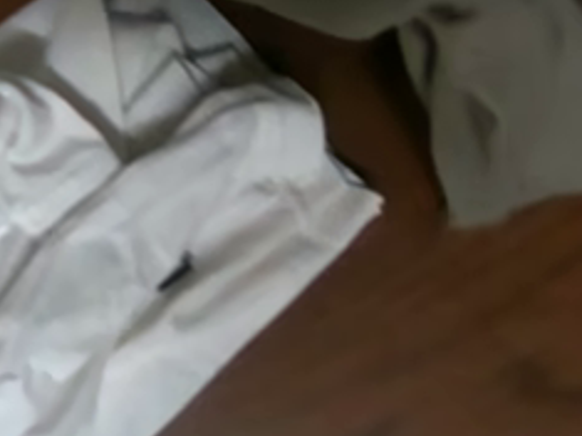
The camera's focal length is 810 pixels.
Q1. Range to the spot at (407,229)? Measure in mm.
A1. 332 mm

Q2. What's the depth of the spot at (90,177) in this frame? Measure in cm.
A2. 28.9 cm

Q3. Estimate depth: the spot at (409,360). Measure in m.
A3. 0.327 m

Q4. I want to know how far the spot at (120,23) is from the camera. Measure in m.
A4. 0.308 m

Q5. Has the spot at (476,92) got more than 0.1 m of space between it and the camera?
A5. yep

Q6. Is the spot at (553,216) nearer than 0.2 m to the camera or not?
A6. nope

